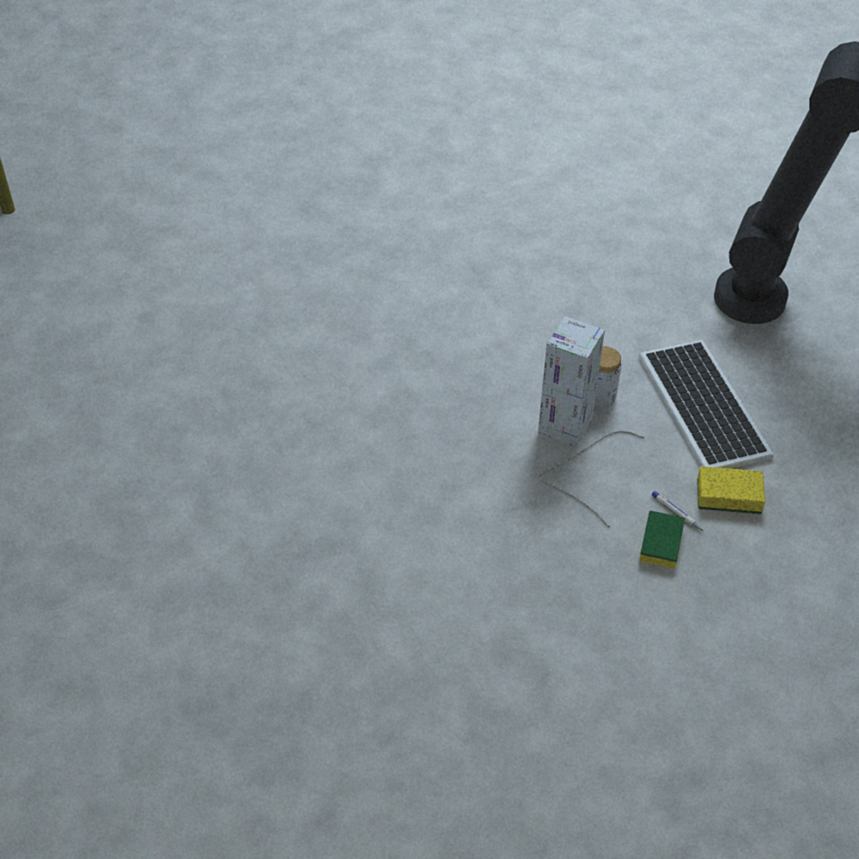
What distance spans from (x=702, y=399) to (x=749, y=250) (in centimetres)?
29.5

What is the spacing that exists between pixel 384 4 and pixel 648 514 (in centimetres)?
170.7

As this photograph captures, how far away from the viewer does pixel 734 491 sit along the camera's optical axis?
226.1cm

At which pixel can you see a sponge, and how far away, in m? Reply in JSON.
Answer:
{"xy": [731, 490], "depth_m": 2.263}

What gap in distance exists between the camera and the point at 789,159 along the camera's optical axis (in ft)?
7.679

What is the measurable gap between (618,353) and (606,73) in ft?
3.435

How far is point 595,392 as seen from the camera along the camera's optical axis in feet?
7.750

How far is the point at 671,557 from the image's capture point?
2180 millimetres

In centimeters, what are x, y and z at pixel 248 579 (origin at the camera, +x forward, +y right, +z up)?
(217.6, -29.4, -24.4)

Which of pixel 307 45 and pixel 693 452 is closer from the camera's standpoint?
pixel 693 452

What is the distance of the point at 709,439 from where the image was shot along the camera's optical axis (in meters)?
2.362

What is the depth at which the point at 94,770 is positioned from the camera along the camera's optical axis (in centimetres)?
194.9

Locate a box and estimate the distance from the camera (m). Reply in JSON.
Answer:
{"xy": [570, 380], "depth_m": 2.259}

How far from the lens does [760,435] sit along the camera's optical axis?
2372 millimetres

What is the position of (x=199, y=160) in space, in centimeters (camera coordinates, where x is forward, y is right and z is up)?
(292.0, -50.2, 58.8)

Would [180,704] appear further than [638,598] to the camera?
No

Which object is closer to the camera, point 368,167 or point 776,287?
point 776,287

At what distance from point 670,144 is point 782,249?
61.2 cm

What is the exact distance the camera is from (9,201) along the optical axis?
2775 mm
